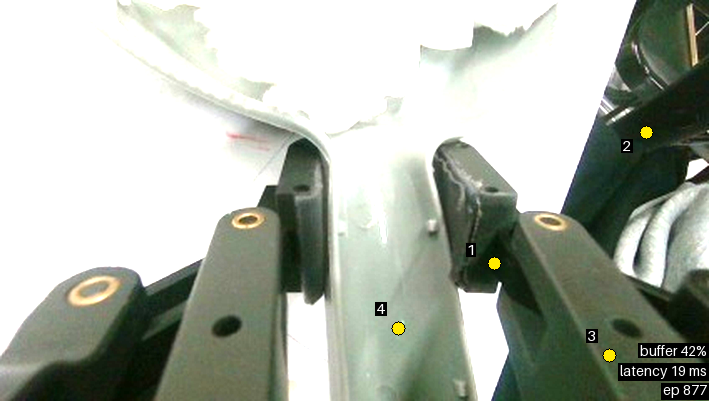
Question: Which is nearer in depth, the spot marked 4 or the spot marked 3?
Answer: the spot marked 3

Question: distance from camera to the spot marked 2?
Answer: 38.8 centimetres

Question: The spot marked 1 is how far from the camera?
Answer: 7.5 centimetres

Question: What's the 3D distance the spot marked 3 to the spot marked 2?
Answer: 45.7 centimetres

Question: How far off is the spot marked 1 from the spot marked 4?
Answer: 2.4 centimetres

